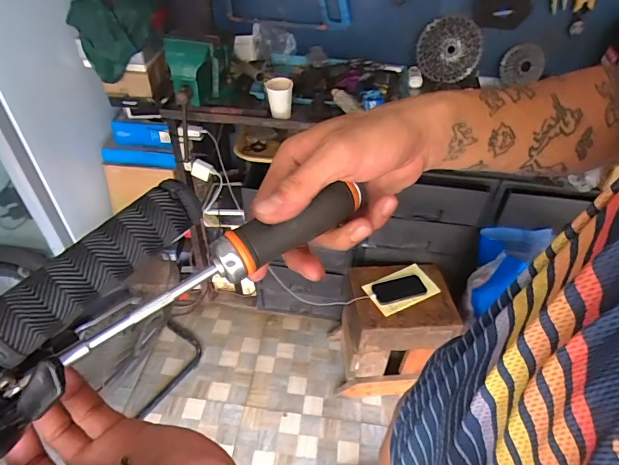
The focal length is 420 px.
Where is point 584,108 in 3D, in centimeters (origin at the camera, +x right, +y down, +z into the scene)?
(22.6, -10.1, 34.0)

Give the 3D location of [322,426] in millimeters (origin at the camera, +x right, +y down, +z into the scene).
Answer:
(43, 655, 1406)

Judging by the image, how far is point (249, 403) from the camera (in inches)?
57.23

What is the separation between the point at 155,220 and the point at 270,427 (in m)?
1.333

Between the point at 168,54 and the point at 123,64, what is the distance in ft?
1.040

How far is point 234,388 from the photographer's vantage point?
4.889 feet

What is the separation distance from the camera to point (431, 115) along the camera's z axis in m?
0.279

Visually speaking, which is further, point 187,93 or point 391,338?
point 391,338

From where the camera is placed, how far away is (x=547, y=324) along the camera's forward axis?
0.907ft

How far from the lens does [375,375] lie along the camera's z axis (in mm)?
1422

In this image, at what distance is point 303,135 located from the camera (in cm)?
28.2

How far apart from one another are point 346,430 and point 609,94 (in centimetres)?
131.6

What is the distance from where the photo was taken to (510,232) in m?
1.276

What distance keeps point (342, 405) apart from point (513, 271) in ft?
2.508

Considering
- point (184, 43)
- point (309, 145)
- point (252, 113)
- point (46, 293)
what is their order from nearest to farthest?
point (46, 293) < point (309, 145) < point (184, 43) < point (252, 113)

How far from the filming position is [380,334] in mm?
1225

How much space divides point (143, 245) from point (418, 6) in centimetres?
126.9

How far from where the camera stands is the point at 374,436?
4.533 ft

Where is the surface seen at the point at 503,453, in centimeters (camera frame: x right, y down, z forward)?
(13.7, 15.5, 29.2)

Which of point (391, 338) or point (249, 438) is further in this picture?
point (249, 438)

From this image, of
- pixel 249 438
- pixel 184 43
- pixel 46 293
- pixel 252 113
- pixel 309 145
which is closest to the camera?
pixel 46 293

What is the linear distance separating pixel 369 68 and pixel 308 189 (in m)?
1.132

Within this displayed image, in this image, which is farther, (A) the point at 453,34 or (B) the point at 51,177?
(B) the point at 51,177
